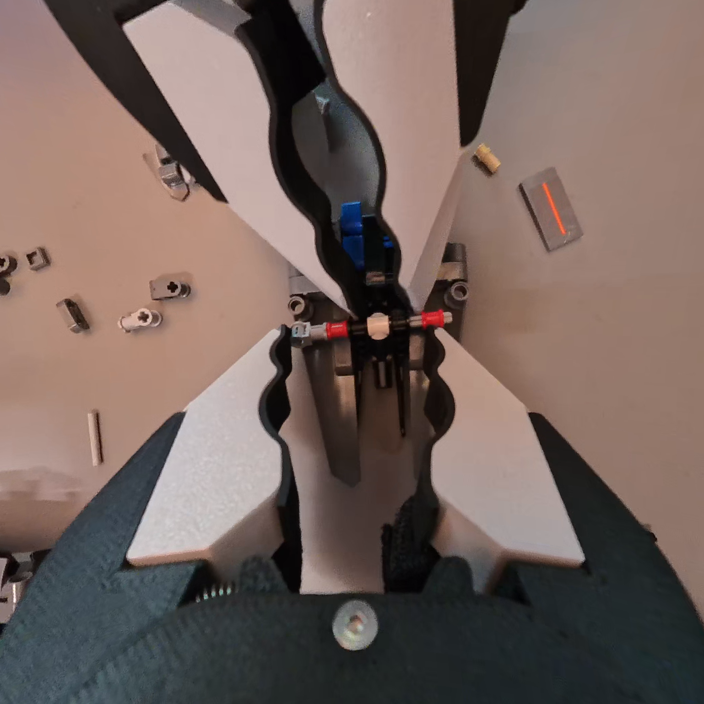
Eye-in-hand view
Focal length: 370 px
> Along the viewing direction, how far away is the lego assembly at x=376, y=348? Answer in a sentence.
The camera's distance to the lego assembly at x=376, y=348 comes out to 5.9 inches.
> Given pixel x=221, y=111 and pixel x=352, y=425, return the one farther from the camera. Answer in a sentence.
Of pixel x=221, y=111 and pixel x=352, y=425, the one farther from the camera is pixel x=352, y=425.
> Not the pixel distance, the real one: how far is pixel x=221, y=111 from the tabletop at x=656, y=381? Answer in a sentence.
The real-world distance between pixel x=221, y=111 and the tabletop at x=656, y=381 is approximately 7.7 inches.
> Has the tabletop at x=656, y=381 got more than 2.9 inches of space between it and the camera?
Yes.
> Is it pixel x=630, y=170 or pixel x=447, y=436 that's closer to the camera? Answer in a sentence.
Of pixel x=630, y=170 and pixel x=447, y=436, nearest the camera position is pixel x=447, y=436.
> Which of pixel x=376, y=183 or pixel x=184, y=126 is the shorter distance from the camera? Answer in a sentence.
For pixel x=376, y=183 versus pixel x=184, y=126, closer to the camera is pixel x=184, y=126.
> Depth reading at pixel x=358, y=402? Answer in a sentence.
The camera sees pixel x=358, y=402 at a depth of 6.4 inches.
